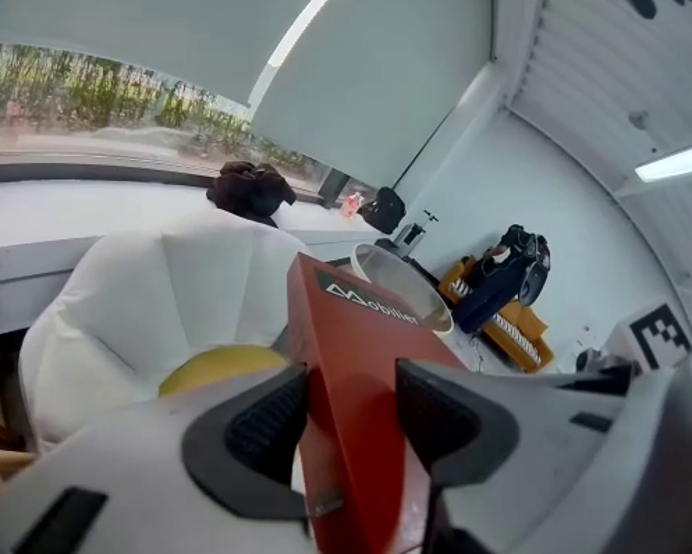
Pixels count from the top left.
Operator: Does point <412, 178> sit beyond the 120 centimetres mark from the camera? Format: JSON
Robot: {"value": true}
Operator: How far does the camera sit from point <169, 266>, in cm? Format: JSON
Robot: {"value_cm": 39}
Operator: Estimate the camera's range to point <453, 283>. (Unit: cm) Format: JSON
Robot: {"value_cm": 228}
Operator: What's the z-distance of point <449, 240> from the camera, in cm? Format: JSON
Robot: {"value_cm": 271}
